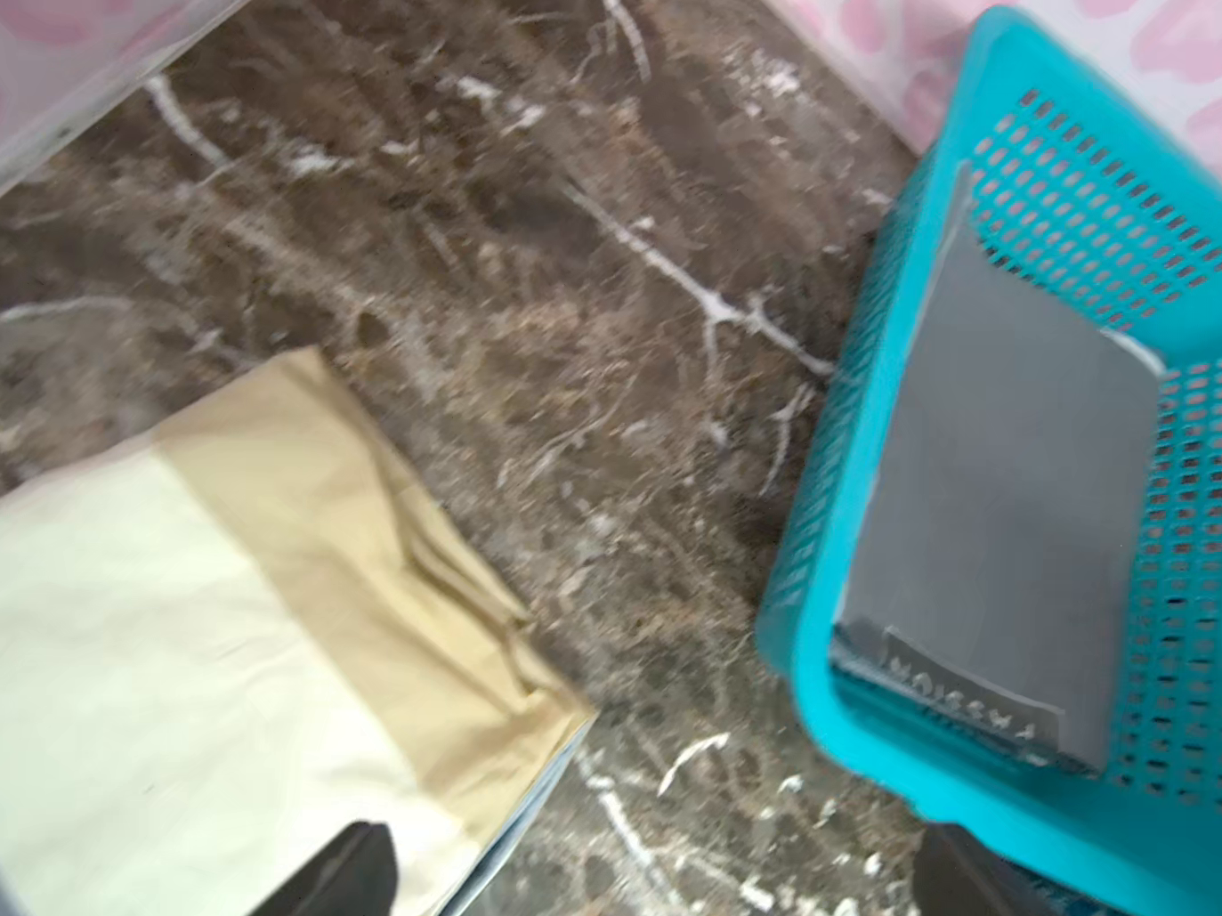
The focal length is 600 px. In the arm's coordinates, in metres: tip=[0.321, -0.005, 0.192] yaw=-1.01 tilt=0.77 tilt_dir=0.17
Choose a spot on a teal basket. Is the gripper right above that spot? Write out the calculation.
Teal basket: pixel (1103, 214)
Going straight down, the gripper lands at: (518, 741)
Offset right in the picture ≈ 0.307 m
Offset up in the picture ≈ 0.264 m
Picture right, in the arm's axes = (cos(yaw), sin(yaw)) = (cos(-1.01), sin(-1.01)) = (0.532, -0.847)
Picture up, in the arm's axes = (-sin(yaw), cos(yaw)) = (0.847, 0.532)
Move = offset right × picture right + offset up × picture up = 0.307 × (0.532, -0.847) + 0.264 × (0.847, 0.532) = (0.387, -0.120) m
Target = tip + move = (0.321, -0.005) + (0.387, -0.120) = (0.708, -0.125) m
Length of the move = √(0.387² + (-0.120)²) = 0.405 m
Lined up (within 0.02 m)? 0.405 ≥ 0.02, so no
